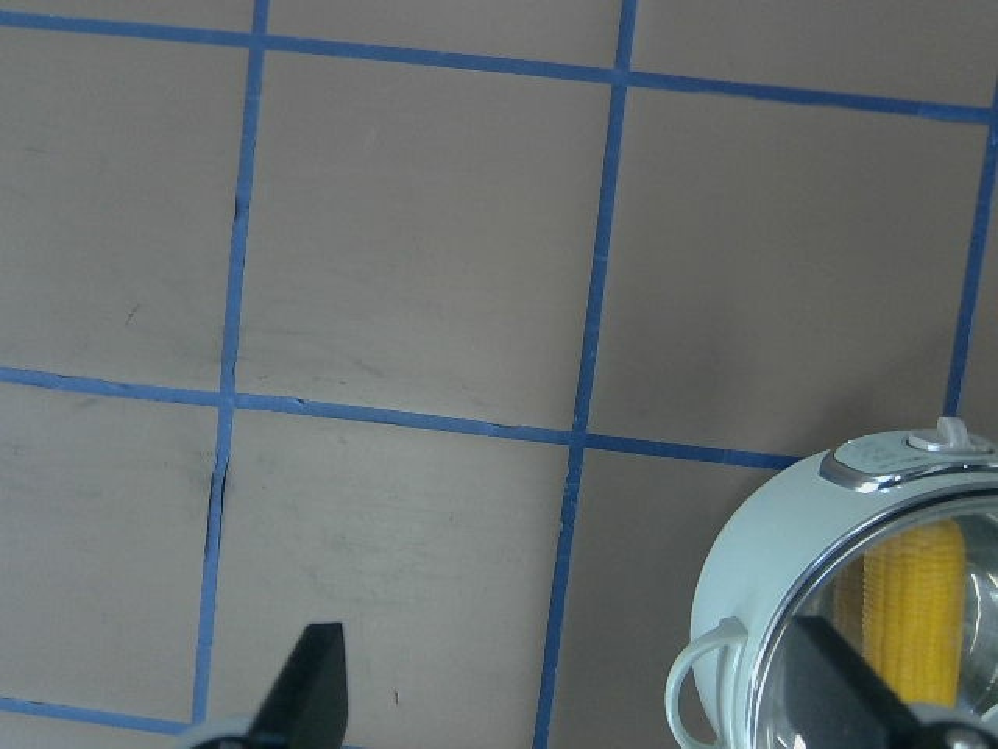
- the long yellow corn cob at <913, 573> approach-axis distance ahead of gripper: 8.6 in
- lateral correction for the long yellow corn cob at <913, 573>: right
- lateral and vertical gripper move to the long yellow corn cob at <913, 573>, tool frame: right: 8.2 in; down: 2.8 in
